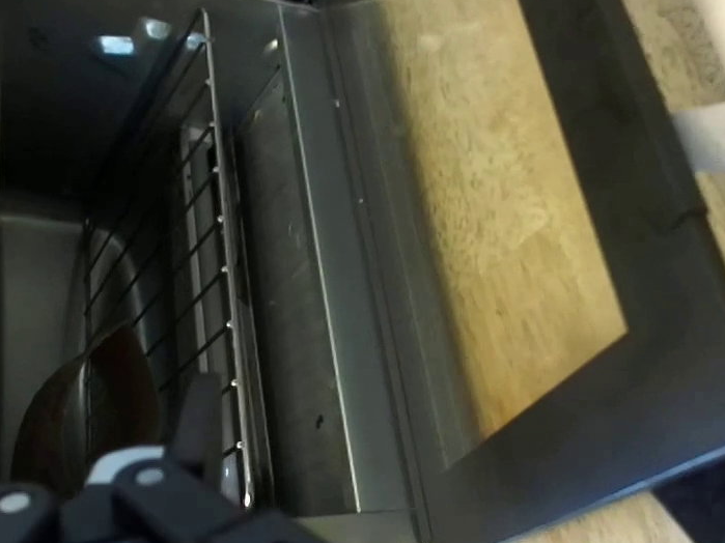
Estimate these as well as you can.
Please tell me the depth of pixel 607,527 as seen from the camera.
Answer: Approx. 25 cm.
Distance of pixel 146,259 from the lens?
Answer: Approx. 47 cm.
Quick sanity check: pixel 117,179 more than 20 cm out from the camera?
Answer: Yes.
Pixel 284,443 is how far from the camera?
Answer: Approx. 37 cm.
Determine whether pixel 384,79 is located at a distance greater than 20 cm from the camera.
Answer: Yes.
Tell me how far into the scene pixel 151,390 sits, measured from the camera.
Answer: Approx. 34 cm.
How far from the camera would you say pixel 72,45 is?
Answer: Approx. 38 cm.
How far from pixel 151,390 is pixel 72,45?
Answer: Approx. 18 cm.
